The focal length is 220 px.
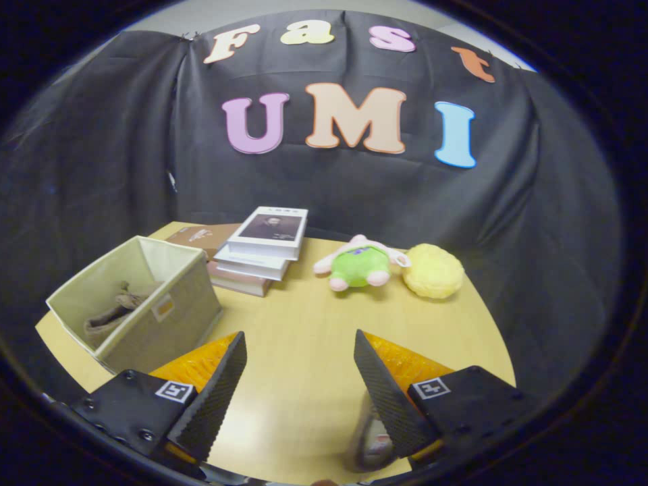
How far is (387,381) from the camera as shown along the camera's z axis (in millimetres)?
81

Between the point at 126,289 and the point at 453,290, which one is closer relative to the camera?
the point at 126,289

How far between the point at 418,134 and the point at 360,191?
35.4cm

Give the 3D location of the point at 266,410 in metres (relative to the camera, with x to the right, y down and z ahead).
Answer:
(-0.077, 0.282, 0.226)

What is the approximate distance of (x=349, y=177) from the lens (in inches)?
32.05

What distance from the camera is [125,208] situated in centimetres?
65.8

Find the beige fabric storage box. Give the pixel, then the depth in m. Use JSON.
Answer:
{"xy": [174, 317], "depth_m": 0.246}

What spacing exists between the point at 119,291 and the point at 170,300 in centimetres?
21.4

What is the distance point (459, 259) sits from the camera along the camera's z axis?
840mm

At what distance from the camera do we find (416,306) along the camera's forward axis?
460 millimetres

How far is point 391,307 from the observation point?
18.10 inches

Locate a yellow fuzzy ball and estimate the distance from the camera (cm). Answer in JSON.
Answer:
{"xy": [434, 271], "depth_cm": 48.3}

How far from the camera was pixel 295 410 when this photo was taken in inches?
9.14

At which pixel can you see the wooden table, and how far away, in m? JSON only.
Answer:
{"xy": [306, 317], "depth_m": 0.423}

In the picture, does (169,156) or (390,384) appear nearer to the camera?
(390,384)

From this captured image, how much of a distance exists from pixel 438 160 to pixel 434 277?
0.53 metres

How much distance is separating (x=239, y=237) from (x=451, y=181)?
774mm

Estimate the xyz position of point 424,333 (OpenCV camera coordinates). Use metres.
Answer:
(0.211, 0.208, 0.387)

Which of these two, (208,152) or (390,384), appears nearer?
(390,384)

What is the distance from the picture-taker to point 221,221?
101.2 cm
